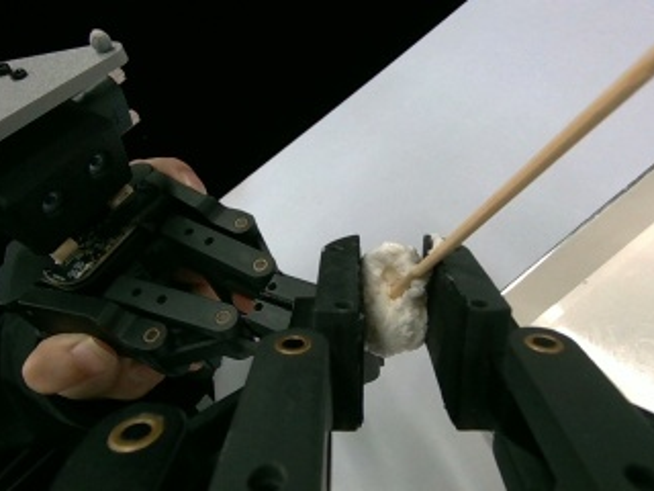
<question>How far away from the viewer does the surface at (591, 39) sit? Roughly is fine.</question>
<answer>About 28 cm from the camera.</answer>
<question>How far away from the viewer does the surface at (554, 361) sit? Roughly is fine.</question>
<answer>About 6 cm from the camera.</answer>
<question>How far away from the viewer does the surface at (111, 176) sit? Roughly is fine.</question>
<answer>About 15 cm from the camera.</answer>
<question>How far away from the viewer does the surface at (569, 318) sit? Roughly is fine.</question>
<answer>About 16 cm from the camera.</answer>
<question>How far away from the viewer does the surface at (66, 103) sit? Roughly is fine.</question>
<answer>About 14 cm from the camera.</answer>
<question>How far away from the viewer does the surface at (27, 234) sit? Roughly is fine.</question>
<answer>About 13 cm from the camera.</answer>
